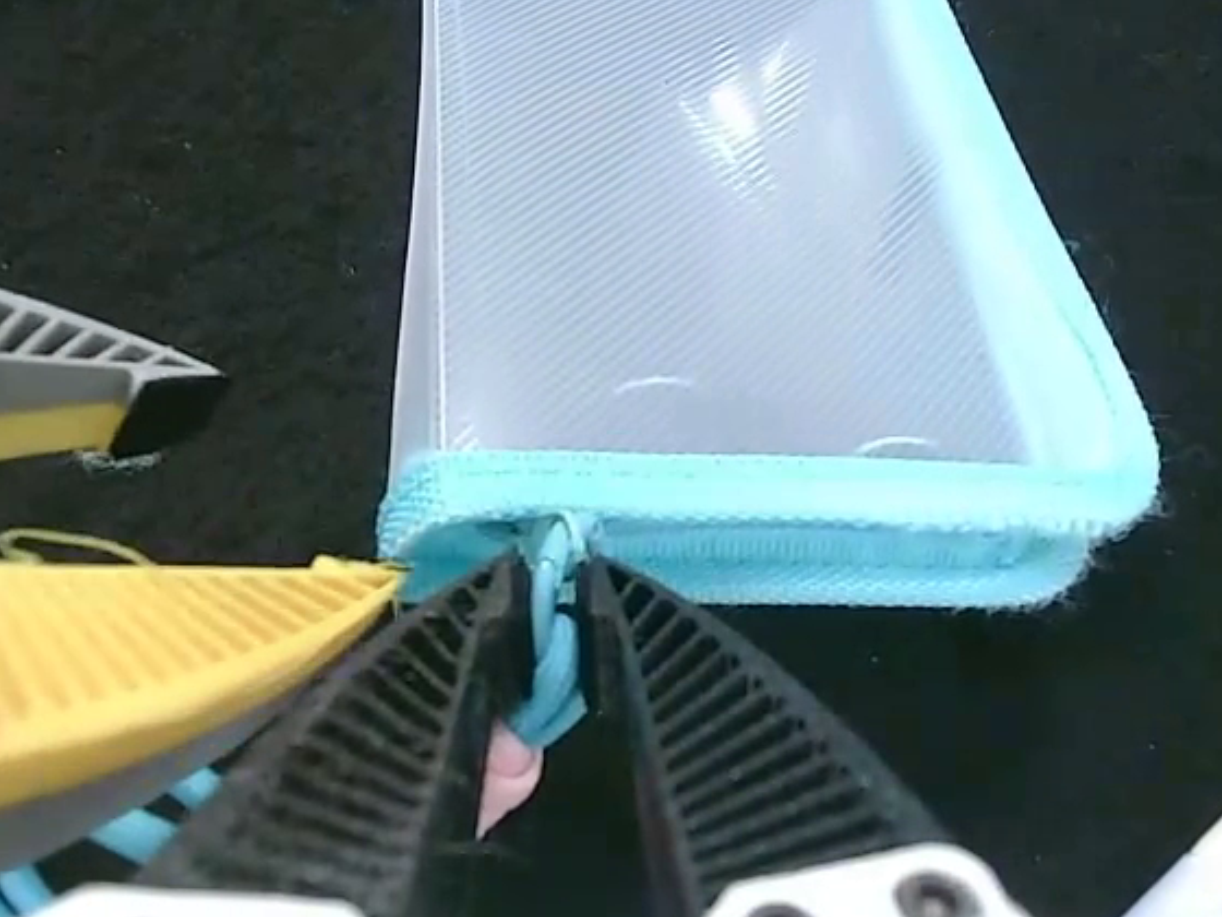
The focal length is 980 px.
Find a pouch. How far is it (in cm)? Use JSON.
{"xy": [708, 274], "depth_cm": 23.2}
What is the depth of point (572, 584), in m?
0.13
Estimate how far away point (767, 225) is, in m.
0.24
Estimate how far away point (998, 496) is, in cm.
16.3
